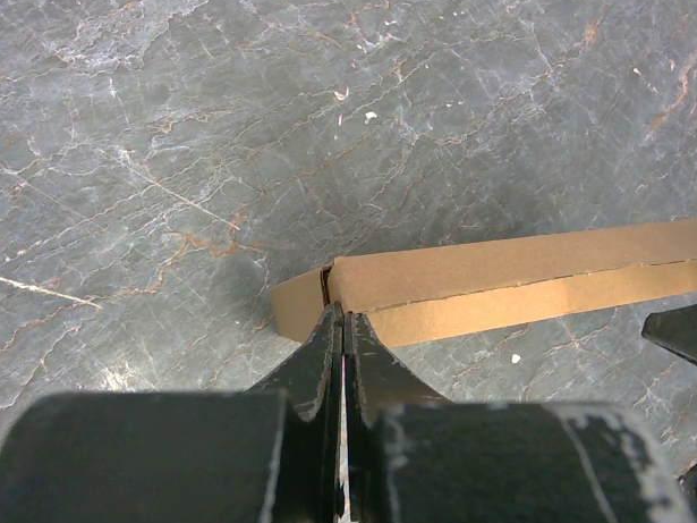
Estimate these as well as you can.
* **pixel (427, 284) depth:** 15.0 centimetres.
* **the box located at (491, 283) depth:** 15.5 centimetres.
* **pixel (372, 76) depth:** 31.4 centimetres.
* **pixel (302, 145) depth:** 29.3 centimetres.
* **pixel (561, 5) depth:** 37.7 centimetres.
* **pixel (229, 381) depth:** 26.3 centimetres.
